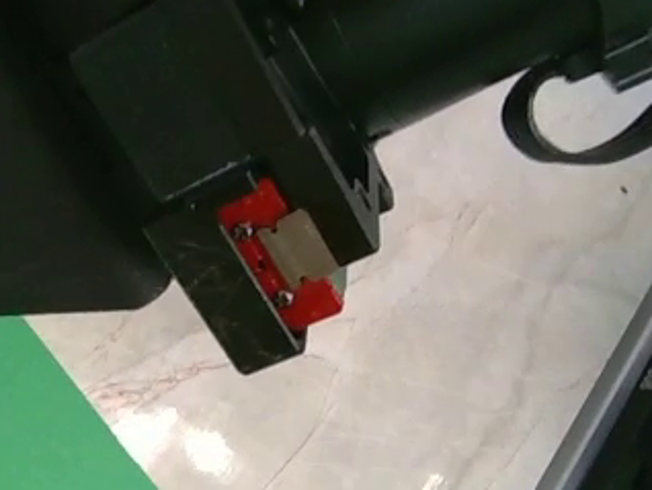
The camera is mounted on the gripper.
From the viewpoint of this photo, pixel (601,99) is 353 mm away.
Looking through the camera, pixel (618,400) is about 340 mm away.
The 3D distance between pixel (618,400) and pixel (609,17) comes to 266 mm.
The range from the camera to pixel (648,263) is 369 mm.
